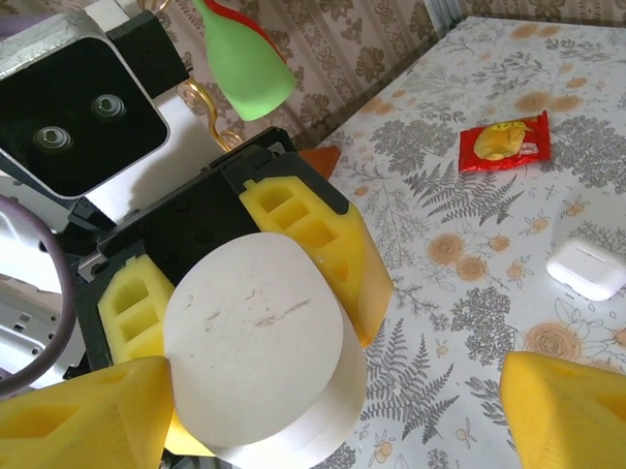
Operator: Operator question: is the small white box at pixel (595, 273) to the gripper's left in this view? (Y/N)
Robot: N
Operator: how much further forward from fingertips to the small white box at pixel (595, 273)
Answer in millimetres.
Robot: 210 mm
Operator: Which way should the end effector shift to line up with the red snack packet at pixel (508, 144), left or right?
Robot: Right
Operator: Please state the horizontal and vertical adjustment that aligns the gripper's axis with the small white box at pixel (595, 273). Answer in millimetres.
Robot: Right: 217 mm; down: 107 mm
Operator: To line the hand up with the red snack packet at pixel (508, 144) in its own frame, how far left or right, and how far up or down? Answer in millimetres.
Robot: Right: 208 mm; down: 46 mm
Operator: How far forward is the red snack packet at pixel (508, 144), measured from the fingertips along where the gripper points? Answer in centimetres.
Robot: 39.5 cm
